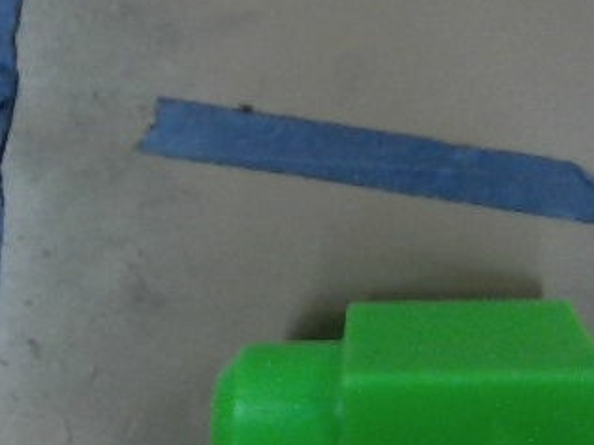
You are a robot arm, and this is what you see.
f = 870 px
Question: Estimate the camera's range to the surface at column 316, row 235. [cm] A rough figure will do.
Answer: Approximately 15 centimeters

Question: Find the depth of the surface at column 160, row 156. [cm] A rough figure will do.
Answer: Approximately 15 centimeters

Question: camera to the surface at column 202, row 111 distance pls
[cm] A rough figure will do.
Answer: Approximately 15 centimeters

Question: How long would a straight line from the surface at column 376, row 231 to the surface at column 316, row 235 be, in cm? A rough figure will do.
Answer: Approximately 1 centimeter

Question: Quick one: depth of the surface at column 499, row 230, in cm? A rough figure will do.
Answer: Approximately 15 centimeters

